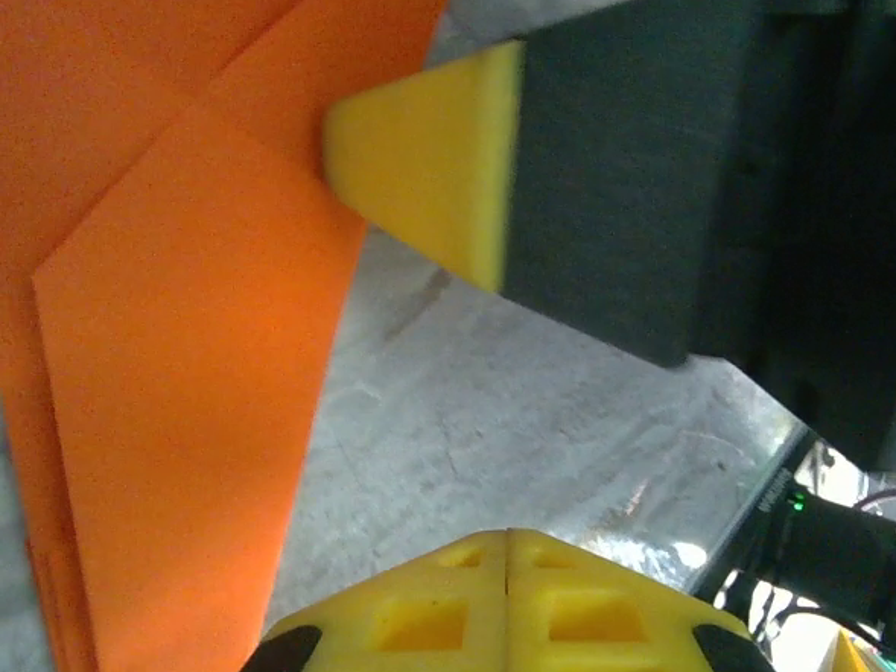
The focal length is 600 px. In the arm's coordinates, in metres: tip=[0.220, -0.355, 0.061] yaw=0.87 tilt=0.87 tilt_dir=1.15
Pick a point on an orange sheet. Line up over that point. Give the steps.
Orange sheet: pixel (110, 57)
Where the gripper would land: (335, 476)
Gap right in the picture ≈ -0.033 m
Gap up in the picture ≈ 0.075 m
Picture right, in the arm's axes = (cos(yaw), sin(yaw)) = (cos(0.87), sin(0.87)) = (0.645, 0.764)
Picture up, in the arm's axes = (-sin(yaw), cos(yaw)) = (-0.764, 0.645)
Move = gap right × picture right + gap up × picture up = -0.033 × (0.645, 0.764) + 0.075 × (-0.764, 0.645) = (-0.079, 0.023) m
Goal = tip + move = (0.220, -0.355) + (-0.079, 0.023) = (0.141, -0.332) m
Distance to move = √((-0.079)² + 0.023²) = 0.082 m
Lined up to begin with (within 0.02 m)? 0.082 ≥ 0.02, so no
